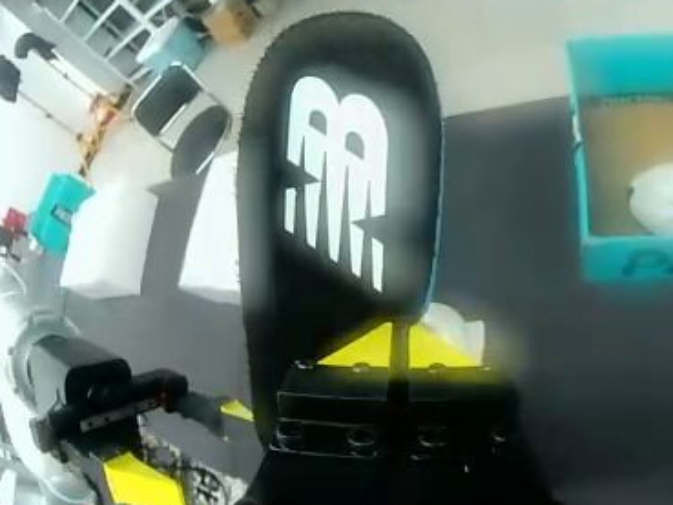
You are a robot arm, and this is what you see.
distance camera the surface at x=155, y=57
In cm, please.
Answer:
299.5 cm, roughly.
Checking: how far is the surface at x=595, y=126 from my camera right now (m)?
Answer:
Approximately 0.453 m.
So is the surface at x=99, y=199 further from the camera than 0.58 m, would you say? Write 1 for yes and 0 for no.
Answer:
1
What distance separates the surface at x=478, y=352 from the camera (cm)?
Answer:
47.3 cm or so.
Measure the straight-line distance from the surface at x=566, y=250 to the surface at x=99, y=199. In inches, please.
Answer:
They're about 49.0 in apart.
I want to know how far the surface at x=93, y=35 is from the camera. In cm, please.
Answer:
That's 350.8 cm.
